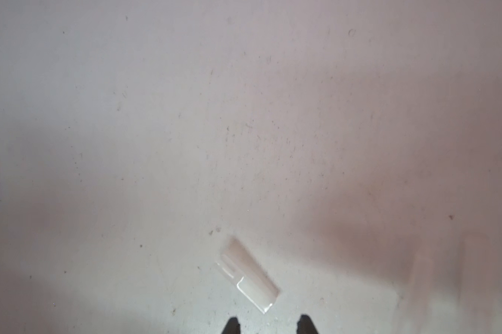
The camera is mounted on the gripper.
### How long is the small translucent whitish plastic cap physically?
4.5 cm

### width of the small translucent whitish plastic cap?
2.0 cm

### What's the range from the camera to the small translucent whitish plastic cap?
15.5 cm

